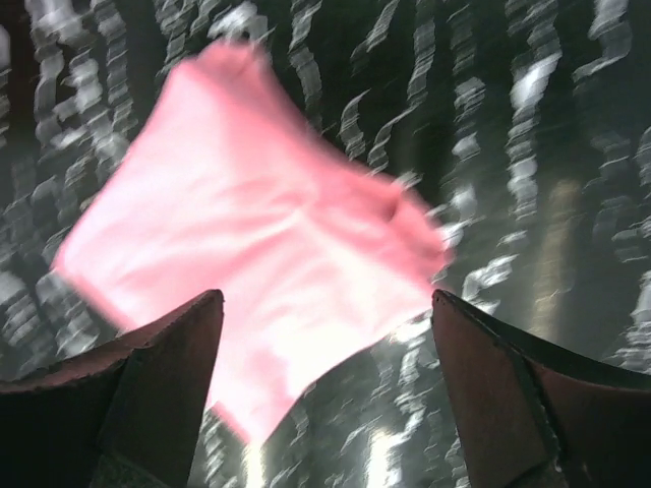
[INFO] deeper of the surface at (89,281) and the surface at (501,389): surface at (89,281)
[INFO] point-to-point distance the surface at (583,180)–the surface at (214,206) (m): 0.25
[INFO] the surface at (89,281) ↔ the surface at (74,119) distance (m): 0.12
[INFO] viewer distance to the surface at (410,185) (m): 0.27
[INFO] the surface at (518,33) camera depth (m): 0.24
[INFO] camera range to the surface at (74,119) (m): 0.29
